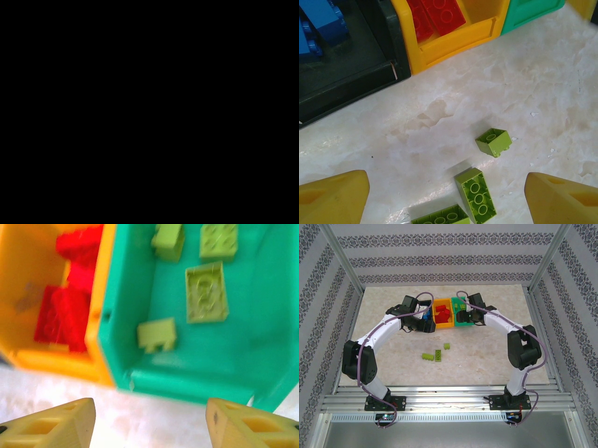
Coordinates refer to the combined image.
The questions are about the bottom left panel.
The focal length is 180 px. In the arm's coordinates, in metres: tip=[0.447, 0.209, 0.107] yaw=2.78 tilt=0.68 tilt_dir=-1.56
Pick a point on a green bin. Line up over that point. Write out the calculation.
Green bin: pixel (187, 383)
Where the gripper would land: (169, 395)
Gap right in the image ~ 0.014 m
Gap up in the image ~ 0.008 m
Image right, in the arm's axes = (cos(yaw), sin(yaw)) = (cos(2.78), sin(2.78)) = (-0.935, 0.354)
Image up, in the arm's axes = (-sin(yaw), cos(yaw)) = (-0.354, -0.935)
Move = gap right * image right + gap up * image up = 0.014 * (-0.935, 0.354) + 0.008 * (-0.354, -0.935) = (-0.016, -0.003) m
Goal = tip + move = (0.447, 0.209) + (-0.016, -0.003) = (0.431, 0.206) m
Distance to move = sqrt((-0.016)**2 + (-0.003)**2) = 0.016 m
Lined up before the move (within 0.02 m)? 0.016 < 0.02, so yes
